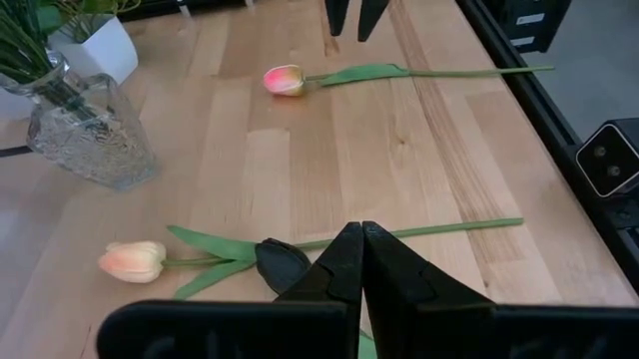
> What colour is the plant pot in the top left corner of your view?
White
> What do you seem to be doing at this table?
Picking up tulips from the table, perhaps to arrange them in the vase.
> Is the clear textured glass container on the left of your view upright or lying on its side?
Upright
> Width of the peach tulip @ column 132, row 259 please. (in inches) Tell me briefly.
Close to 1.2 inches.
